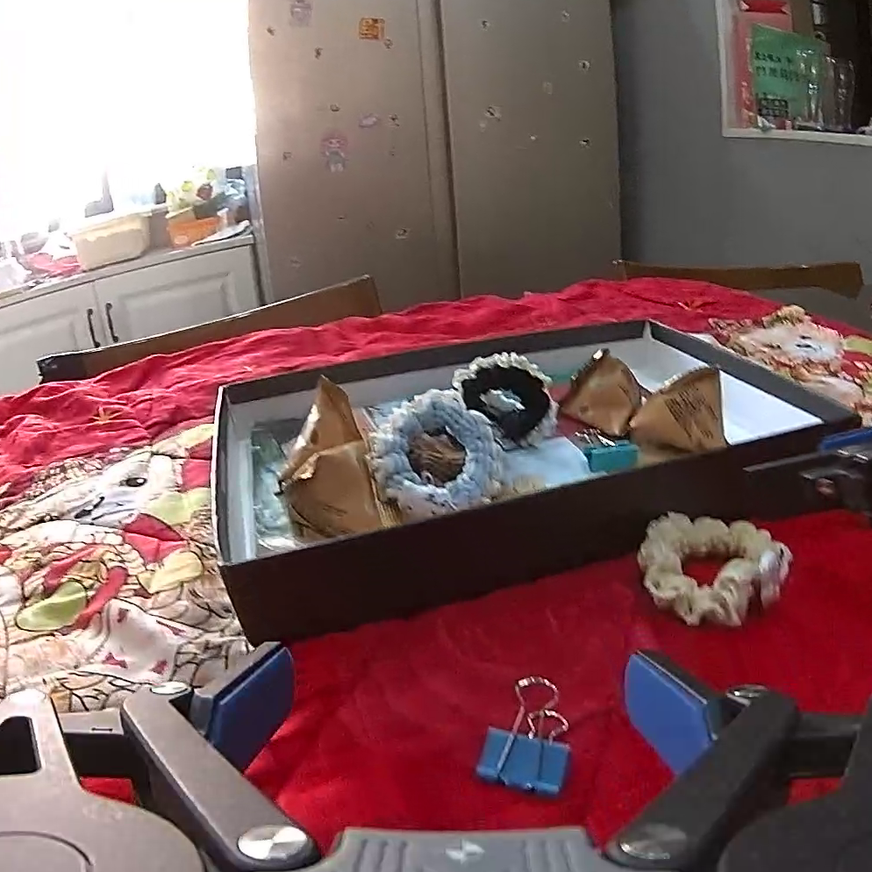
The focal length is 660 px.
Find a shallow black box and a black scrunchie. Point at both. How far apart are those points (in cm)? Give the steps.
Shallow black box: pixel (325, 587), depth ≈ 23.3 cm
Black scrunchie: pixel (516, 424), depth ≈ 35.9 cm
Gap in the image plane ≈ 10.7 cm
Depth gap = 35.9 − 23.3 = 12.6 cm
Straight-line distance = √(gap in the image plane² + depth gap²) = √(10.7² + 12.6²) = 16.5 cm
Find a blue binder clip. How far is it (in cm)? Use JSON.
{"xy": [525, 761], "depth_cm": 18.2}
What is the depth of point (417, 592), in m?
0.247
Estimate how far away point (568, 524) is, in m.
0.258
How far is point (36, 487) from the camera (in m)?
0.374
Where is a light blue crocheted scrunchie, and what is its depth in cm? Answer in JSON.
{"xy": [432, 412], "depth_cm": 31.3}
